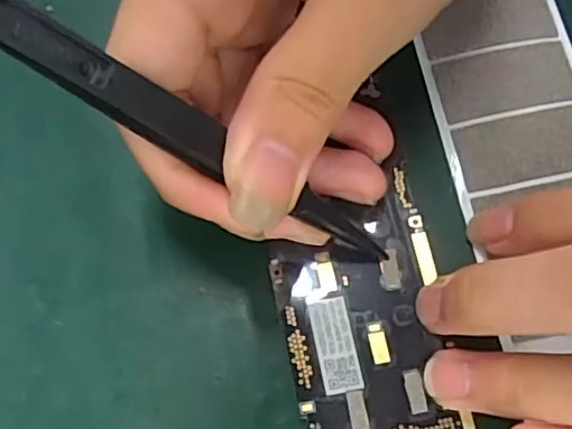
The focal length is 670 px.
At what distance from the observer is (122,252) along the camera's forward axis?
7.56 inches

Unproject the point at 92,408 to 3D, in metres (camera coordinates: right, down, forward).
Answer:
(-0.052, 0.052, 0.177)

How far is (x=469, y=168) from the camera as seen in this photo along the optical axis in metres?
0.196

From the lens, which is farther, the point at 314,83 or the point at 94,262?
the point at 94,262

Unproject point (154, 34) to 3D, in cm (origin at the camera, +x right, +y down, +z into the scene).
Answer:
(-2.8, -3.8, 14.5)

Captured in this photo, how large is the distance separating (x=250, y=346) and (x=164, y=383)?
25 millimetres

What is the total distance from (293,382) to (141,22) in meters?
0.097

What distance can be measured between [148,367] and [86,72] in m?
0.081

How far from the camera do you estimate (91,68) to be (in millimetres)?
141

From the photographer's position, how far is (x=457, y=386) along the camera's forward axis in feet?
0.541

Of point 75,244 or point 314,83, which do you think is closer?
point 314,83

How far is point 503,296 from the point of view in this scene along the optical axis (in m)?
0.147

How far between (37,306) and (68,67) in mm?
77

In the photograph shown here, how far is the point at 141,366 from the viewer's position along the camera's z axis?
18.0cm

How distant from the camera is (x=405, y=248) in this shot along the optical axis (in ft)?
0.614

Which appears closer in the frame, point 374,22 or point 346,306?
point 374,22

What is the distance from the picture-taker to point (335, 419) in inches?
6.78

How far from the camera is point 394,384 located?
6.87 inches

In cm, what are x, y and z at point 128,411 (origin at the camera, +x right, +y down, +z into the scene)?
(-4.2, 5.3, 17.7)

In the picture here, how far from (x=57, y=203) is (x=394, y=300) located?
0.101 m

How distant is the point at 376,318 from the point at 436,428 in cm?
3.2
